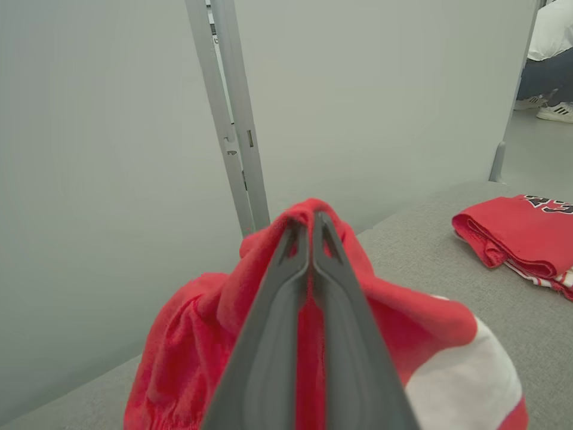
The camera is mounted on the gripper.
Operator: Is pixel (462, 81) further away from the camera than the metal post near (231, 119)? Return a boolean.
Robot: True
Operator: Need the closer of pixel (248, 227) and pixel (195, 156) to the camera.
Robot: Pixel (195, 156).
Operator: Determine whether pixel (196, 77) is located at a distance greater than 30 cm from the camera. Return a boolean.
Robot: True
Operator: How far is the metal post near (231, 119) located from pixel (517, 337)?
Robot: 53.4 cm.
